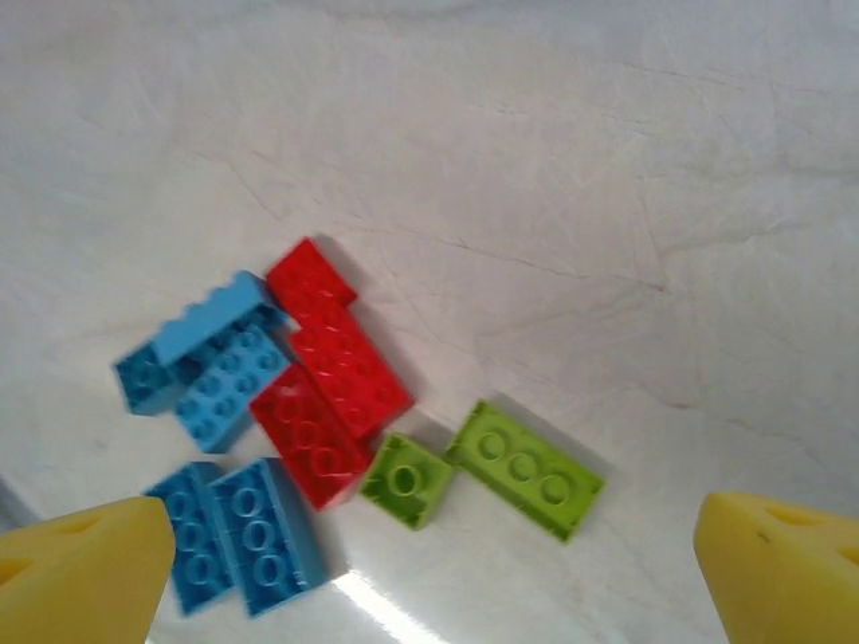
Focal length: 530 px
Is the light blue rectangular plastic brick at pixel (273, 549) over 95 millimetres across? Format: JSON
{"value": false}
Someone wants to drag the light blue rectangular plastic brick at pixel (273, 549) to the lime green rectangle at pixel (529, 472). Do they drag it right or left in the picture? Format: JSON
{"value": "right"}
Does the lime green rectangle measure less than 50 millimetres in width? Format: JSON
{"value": true}
